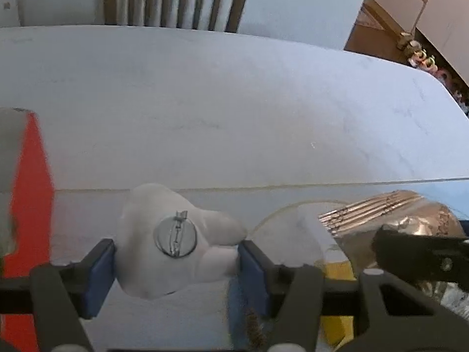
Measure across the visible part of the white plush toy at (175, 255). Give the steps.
Actual size ~ 3.9 cm
Endpoints: (165, 294), (189, 202)
Size in the image = sqrt((189 - 165)**2 + (294 - 202)**2) = 95 px
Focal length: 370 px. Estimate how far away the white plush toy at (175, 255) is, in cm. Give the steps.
Depth = focal length * actual size / size in the image = 370 * 3.9 / 95 = 15.2 cm
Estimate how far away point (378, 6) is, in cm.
247.5
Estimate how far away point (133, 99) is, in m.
0.436
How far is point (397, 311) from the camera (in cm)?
7.5
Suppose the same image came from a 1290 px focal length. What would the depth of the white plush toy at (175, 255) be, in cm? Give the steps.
Depth = focal length * actual size / size in the image = 1290 * 3.9 / 95 = 53.0 cm
